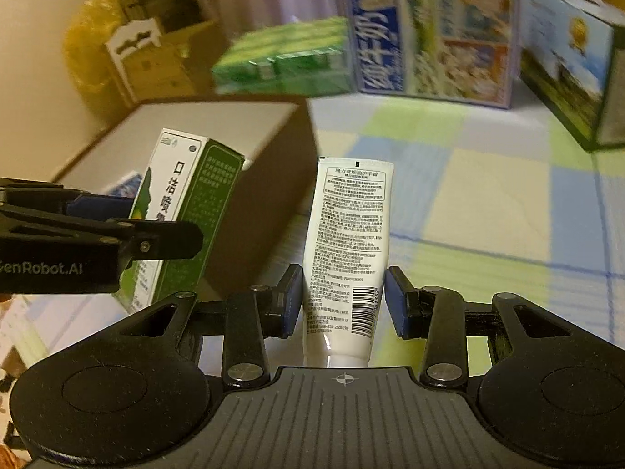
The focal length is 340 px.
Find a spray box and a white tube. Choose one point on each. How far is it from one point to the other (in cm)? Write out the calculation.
Spray box: at (189, 178), depth ~ 16.0 cm
White tube: at (346, 246), depth ~ 14.9 cm
Offset in the image plane ~ 8.5 cm
Depth offset = 16.0 - 14.9 = 1.1 cm
Total distance = sqrt(offset in the image plane**2 + depth offset**2) = sqrt(8.5**2 + 1.1**2) = 8.6 cm
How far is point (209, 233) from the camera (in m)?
0.172
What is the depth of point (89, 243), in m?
0.089
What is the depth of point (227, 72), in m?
0.602
